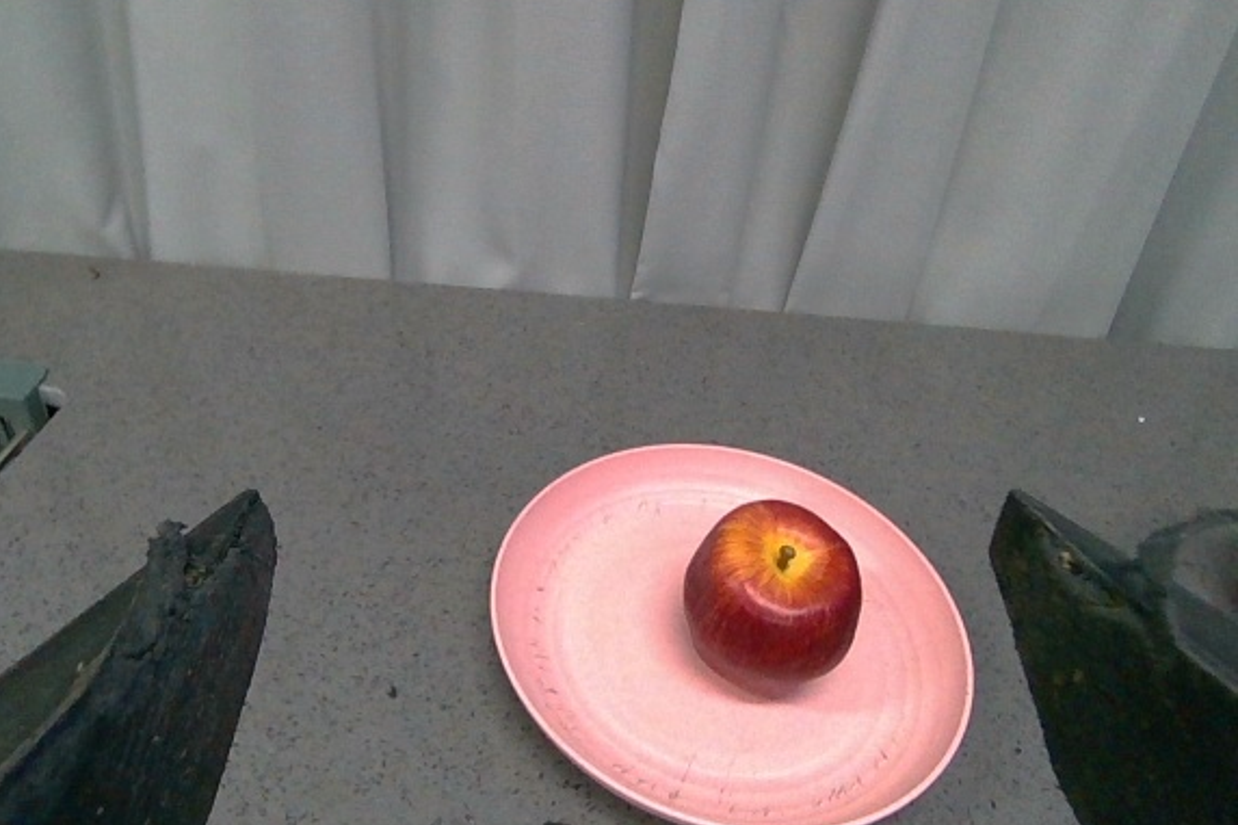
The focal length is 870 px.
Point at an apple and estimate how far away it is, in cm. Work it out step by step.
Pixel: (773, 585)
Endpoints: (721, 676), (823, 523)
Apparent span = sqrt((823 - 721)^2 + (676 - 523)^2) = 184 px
Physical span: about 8.2 cm
Depth = focal length * physical span / apparent span = 870 * 8.2 / 184 = 38.8 cm
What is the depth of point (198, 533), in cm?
8.7
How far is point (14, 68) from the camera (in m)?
0.658
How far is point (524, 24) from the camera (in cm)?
60.7
